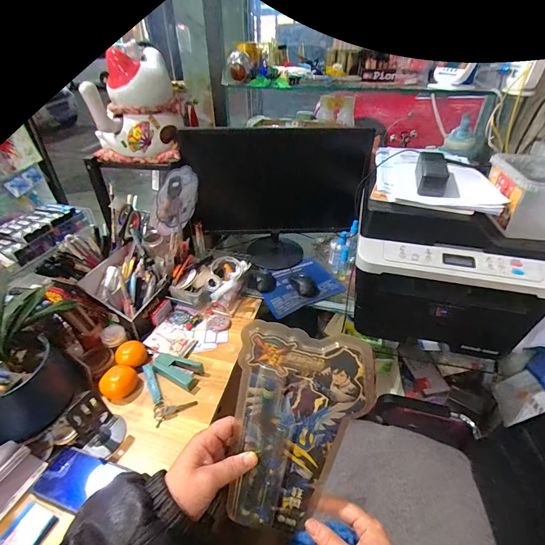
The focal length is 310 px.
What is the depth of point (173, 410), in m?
0.64
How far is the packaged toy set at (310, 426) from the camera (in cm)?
35.3
